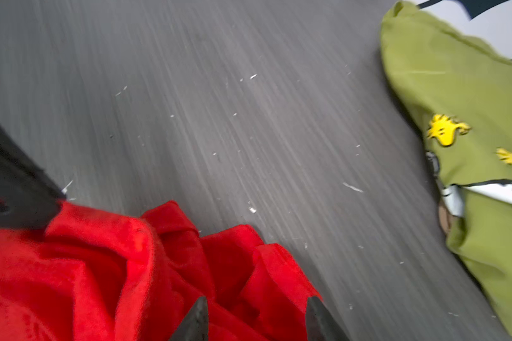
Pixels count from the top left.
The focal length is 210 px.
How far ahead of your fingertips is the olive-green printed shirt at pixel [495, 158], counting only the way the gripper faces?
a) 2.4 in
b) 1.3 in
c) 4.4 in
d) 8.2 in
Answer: c
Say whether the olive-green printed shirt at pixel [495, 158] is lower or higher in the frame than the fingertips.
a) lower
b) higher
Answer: b
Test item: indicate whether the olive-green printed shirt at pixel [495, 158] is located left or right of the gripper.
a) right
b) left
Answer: a
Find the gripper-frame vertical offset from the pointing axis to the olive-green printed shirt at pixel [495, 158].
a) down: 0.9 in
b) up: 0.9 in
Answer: b
